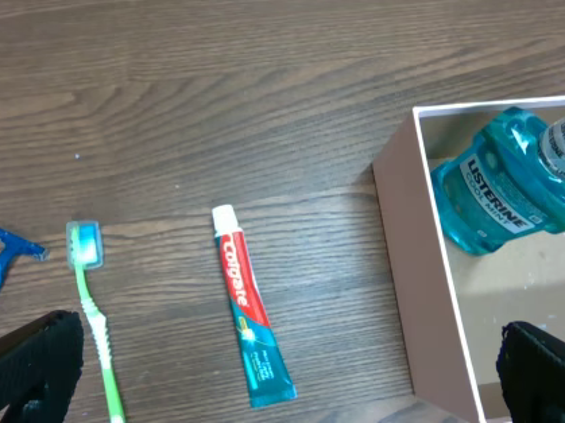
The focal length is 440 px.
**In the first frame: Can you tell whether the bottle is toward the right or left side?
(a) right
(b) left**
(a)

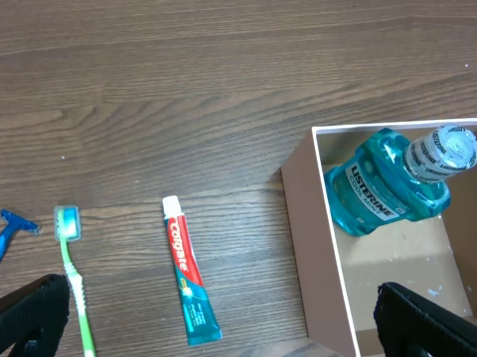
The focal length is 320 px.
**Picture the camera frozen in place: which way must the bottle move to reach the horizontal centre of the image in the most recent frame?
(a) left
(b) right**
(a)

